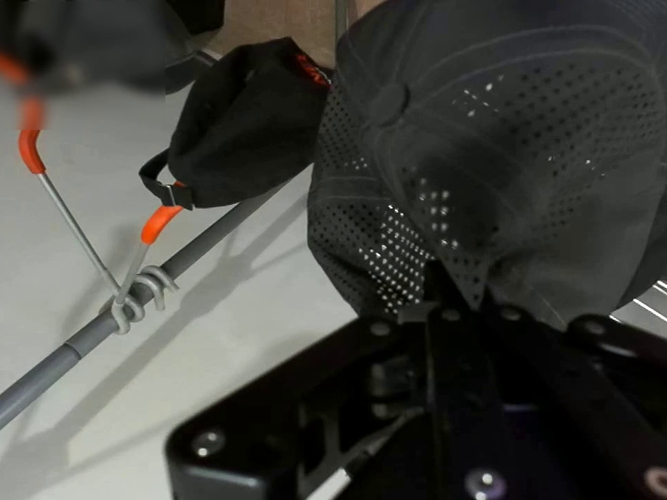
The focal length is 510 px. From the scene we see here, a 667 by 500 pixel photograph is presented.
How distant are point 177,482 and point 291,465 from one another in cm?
1.9

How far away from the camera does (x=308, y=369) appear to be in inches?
4.30

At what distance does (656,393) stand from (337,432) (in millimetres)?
68

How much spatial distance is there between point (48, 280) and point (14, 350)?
145 mm

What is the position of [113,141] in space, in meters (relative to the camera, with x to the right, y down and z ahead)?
(-0.518, -0.257, 1.239)

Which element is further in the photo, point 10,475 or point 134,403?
point 134,403

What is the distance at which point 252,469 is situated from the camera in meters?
0.09

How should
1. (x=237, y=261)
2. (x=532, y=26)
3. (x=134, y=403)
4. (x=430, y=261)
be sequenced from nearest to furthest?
(x=532, y=26) → (x=430, y=261) → (x=134, y=403) → (x=237, y=261)

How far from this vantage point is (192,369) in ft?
2.61

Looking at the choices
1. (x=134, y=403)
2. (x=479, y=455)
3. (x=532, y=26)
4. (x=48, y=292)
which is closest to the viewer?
(x=479, y=455)

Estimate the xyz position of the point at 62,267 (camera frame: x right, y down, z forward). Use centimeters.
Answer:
(-46.0, 3.0, 89.9)

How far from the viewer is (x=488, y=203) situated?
141 millimetres

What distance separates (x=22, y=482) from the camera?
0.63 m

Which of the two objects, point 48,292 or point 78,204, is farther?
point 78,204

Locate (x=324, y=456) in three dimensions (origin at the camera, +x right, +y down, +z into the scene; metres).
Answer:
(-0.002, 0.043, 0.105)

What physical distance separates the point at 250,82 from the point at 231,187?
0.314 feet

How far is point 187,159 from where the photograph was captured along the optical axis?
0.42 meters

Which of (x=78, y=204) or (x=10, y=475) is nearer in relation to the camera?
(x=10, y=475)

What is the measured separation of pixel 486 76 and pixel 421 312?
68 mm

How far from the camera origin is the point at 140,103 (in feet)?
4.62

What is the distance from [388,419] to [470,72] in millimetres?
95

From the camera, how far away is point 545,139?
0.458 feet

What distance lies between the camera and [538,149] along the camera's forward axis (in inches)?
5.52
